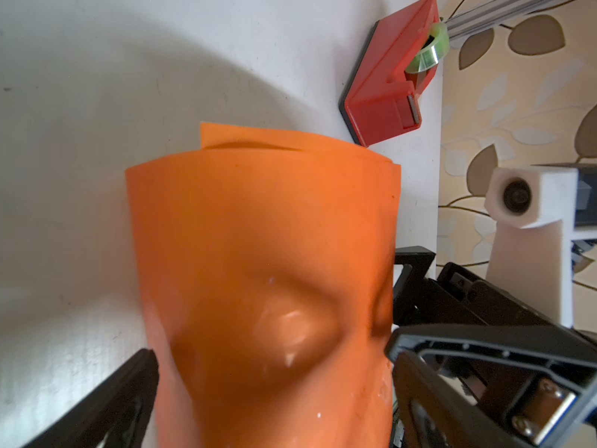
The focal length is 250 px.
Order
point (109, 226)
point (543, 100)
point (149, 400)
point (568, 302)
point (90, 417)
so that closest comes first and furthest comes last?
point (90, 417)
point (149, 400)
point (109, 226)
point (568, 302)
point (543, 100)

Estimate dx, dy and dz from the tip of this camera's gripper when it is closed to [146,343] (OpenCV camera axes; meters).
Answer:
(-0.073, 0.009, 0.034)

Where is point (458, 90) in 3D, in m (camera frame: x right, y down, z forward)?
(0.394, -0.310, 0.658)

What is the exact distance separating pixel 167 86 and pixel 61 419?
0.139 m

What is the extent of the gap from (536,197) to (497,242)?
0.042 m

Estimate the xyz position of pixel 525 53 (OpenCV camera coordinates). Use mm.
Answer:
(488, -344, 583)

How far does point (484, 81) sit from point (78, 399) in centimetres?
84.2

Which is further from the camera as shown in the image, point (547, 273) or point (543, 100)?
point (543, 100)

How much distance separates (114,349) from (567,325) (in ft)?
0.798

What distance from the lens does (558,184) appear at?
0.478 feet

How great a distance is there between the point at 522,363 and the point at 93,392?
0.551ft

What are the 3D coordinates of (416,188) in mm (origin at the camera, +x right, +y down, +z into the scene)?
(217, -61, 486)

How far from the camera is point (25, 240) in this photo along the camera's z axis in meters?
0.091

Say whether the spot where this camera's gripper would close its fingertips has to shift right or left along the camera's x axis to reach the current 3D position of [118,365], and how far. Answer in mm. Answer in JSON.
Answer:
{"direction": "left", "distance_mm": 82}

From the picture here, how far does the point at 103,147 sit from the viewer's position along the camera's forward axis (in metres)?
0.110

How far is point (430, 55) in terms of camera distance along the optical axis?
0.269 metres

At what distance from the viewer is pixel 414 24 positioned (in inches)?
10.76

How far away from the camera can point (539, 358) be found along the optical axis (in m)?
0.122

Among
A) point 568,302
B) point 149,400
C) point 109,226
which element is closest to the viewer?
point 149,400

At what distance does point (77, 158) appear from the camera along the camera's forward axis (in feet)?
0.337

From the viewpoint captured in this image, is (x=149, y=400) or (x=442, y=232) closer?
(x=149, y=400)

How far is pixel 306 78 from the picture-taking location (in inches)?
8.89

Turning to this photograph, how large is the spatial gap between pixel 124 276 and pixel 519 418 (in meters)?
0.200

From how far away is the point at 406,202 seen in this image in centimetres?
44.7

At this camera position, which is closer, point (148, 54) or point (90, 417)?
point (90, 417)

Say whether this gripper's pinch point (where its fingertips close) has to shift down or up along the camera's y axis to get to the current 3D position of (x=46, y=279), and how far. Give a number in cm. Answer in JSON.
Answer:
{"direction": "up", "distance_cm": 2.9}

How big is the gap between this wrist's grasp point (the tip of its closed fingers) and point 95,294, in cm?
9.1
